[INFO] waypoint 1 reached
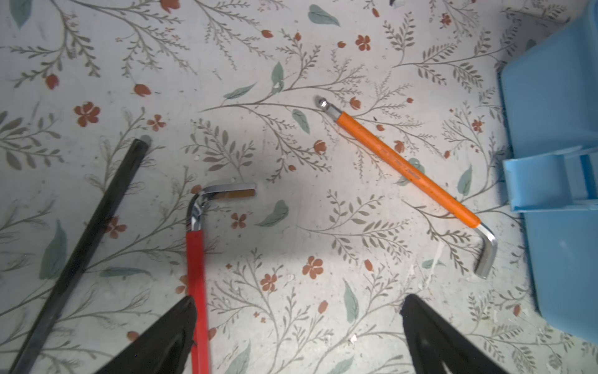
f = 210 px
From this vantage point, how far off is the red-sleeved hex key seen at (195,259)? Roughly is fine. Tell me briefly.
I'd say 15 cm.

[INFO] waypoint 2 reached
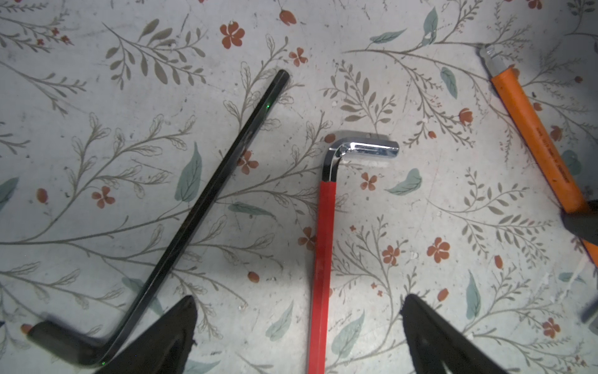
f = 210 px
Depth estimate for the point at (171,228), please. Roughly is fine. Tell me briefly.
About 13 cm.

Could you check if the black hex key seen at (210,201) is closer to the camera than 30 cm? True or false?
True

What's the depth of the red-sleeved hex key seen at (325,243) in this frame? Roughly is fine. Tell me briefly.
13 cm, roughly.

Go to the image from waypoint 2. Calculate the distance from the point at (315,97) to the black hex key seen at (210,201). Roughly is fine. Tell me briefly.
9 cm or so.

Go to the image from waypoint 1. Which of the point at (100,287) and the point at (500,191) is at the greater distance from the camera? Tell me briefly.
The farther one is the point at (500,191).

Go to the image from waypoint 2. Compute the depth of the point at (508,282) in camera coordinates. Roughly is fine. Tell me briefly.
15 cm, roughly.

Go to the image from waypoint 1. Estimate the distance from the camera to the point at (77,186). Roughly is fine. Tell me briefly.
It's roughly 14 cm from the lens.

